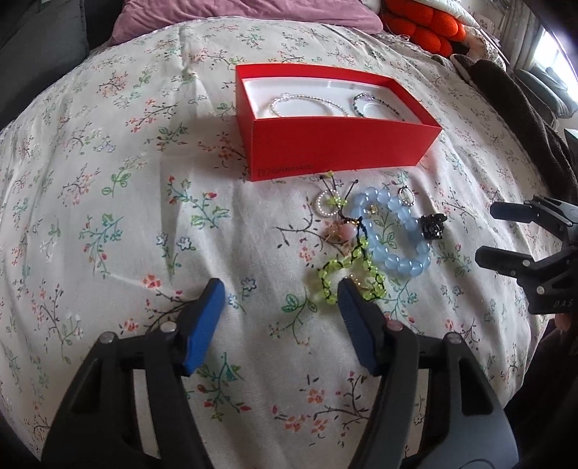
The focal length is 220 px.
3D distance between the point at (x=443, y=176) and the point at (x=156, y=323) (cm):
29.2
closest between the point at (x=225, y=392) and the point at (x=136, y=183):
point at (x=225, y=392)
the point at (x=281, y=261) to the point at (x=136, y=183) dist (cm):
12.6
